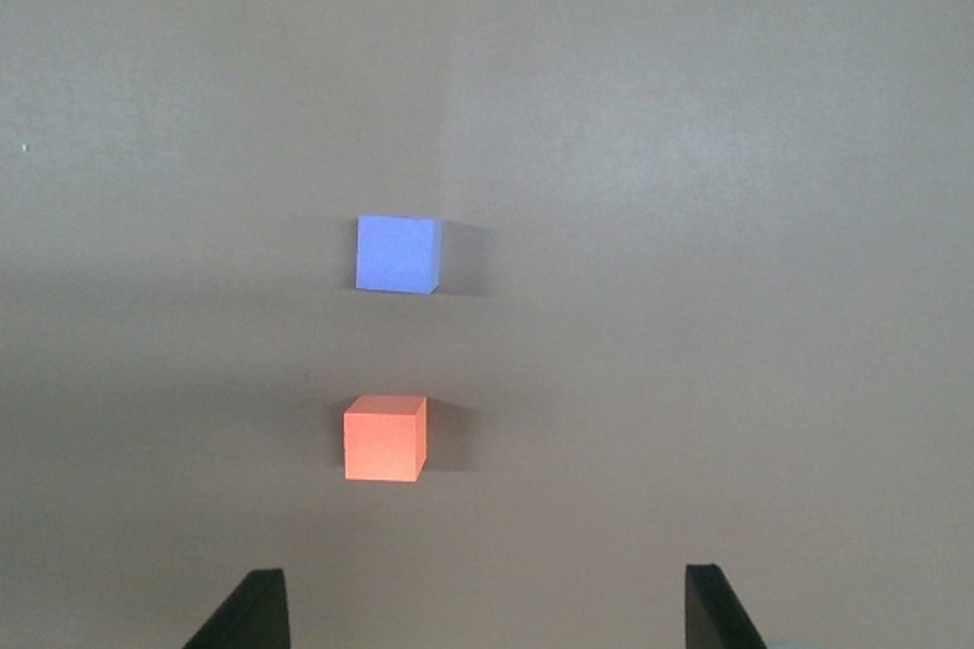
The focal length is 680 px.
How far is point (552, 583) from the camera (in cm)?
67.2
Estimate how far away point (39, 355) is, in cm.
63.5
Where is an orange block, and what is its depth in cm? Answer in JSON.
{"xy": [384, 426], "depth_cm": 58.1}
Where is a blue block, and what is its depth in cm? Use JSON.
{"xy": [397, 246], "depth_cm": 55.2}
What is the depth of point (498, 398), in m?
0.637
